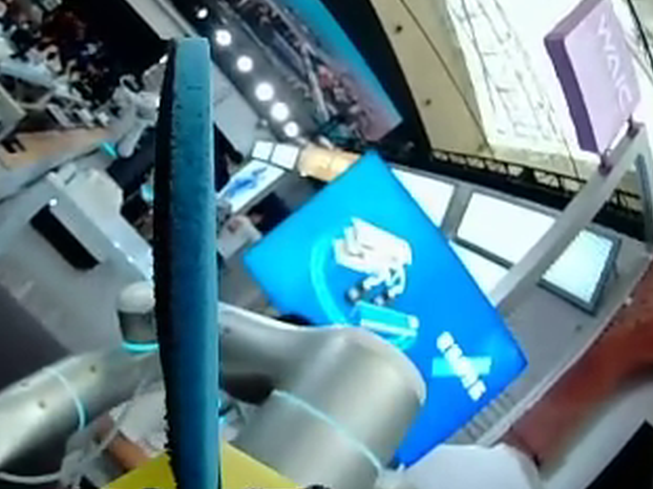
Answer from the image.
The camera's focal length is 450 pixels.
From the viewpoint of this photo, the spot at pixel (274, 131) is 597 cm away.
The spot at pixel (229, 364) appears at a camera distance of 41 cm.
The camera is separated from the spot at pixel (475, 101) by 583 cm.
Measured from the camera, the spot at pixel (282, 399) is 34 cm away.
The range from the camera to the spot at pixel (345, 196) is 161 cm.
